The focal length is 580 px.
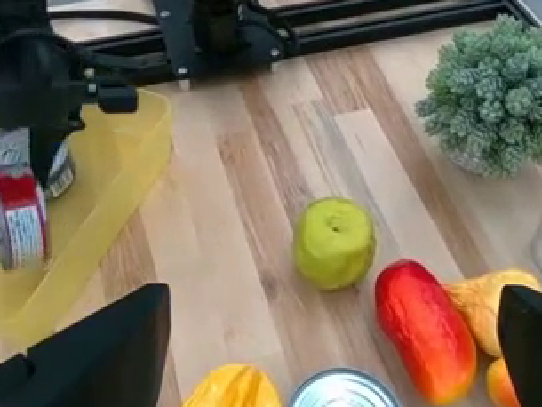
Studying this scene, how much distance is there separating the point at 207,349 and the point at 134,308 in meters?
0.40

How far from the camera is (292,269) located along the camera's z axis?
1.701 feet

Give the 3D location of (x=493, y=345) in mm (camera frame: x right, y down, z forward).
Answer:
(169, 108, 435)

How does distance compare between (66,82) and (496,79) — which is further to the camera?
(496,79)

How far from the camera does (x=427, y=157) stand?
600 mm

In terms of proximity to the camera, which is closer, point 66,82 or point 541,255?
point 66,82

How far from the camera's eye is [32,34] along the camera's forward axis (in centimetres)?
38.2

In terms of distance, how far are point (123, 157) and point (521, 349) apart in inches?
20.96

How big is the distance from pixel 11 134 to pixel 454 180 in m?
0.41

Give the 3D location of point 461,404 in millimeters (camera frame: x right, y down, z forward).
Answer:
(148, 157, 446)

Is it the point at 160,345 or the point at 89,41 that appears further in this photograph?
the point at 89,41

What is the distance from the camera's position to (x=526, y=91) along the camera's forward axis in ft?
1.55

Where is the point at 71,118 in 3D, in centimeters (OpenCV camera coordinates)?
(-14.4, -6.2, 42.2)

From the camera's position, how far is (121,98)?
442 mm

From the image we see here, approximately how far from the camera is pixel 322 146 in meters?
0.61

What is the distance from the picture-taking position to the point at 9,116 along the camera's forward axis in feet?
1.20

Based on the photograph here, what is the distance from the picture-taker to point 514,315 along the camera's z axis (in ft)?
0.33

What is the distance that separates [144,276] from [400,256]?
231mm

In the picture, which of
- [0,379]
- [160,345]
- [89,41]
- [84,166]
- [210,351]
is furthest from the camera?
[89,41]

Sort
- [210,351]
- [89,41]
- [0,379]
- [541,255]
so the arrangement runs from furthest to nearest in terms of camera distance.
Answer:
[89,41] → [541,255] → [210,351] → [0,379]

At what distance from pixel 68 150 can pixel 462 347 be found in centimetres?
38.6

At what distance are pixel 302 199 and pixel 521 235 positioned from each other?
21.0 cm

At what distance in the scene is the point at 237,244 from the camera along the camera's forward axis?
0.53 metres
